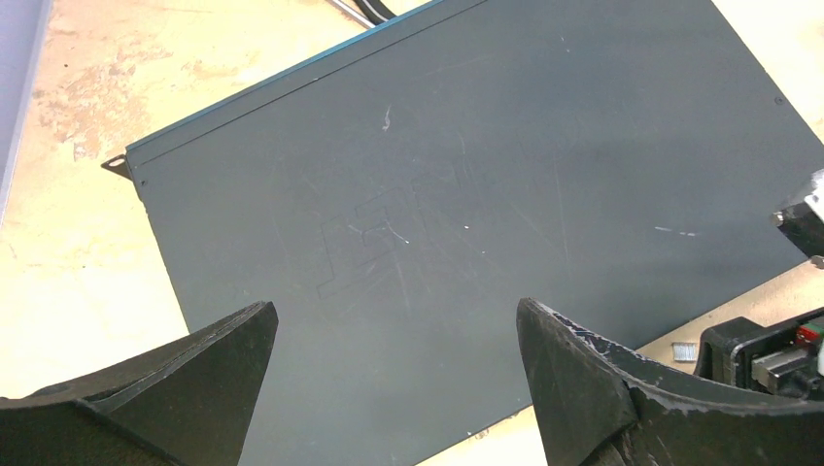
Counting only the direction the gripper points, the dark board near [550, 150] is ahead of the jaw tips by 6.2 inches.
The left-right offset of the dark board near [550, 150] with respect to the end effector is 3.9 inches right.
